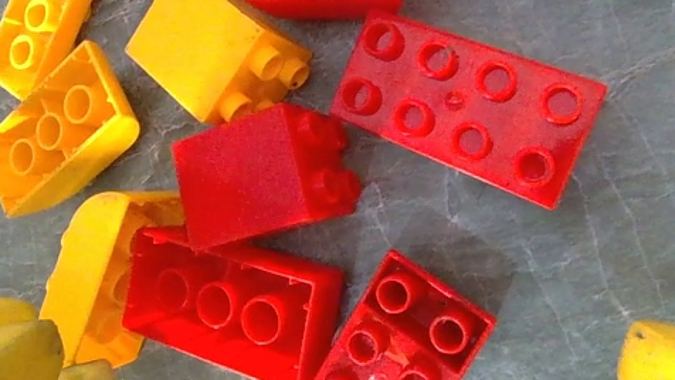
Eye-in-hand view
- Gripper needs to face the red studded plastic brick at 484,109. What's the shift across and up/down in mm?
- Right by 35 mm and up by 20 mm
- Gripper needs to face the red lego at 402,353. What's the shift across and up/down in mm?
- Right by 15 mm and down by 38 mm
- How far past the fingertips, in the pointing direction, is the red lego at 402,353 in mm?
- ~34 mm
